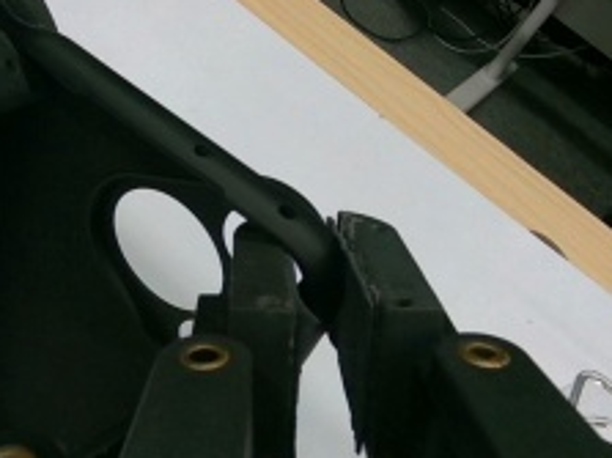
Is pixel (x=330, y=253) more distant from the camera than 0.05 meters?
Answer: Yes.
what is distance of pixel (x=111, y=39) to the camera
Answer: Roughly 36.1 centimeters.
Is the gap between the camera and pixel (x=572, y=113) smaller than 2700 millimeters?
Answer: Yes.
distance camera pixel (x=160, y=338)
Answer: Roughly 13.0 centimeters.
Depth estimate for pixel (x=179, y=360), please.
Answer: Roughly 6.7 centimeters.
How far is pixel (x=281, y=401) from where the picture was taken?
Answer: Roughly 7.6 centimeters.
